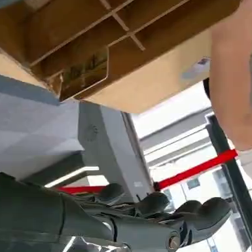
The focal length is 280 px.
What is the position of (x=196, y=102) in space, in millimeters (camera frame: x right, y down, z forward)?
(802, -265, 3146)

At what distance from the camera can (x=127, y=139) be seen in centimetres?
163.2

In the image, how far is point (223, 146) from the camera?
11.187 feet

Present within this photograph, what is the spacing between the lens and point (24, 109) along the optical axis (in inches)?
87.20

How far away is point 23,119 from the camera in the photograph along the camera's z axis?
235.2cm

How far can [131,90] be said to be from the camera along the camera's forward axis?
26.20 inches

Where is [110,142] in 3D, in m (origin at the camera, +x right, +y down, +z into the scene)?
(-0.073, 0.085, 1.467)

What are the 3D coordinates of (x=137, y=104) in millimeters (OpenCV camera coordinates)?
(31, -55, 752)

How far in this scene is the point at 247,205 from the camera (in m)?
3.051

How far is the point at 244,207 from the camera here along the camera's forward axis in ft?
10.009

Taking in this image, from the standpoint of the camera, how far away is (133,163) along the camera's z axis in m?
1.545

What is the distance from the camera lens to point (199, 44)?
0.558m
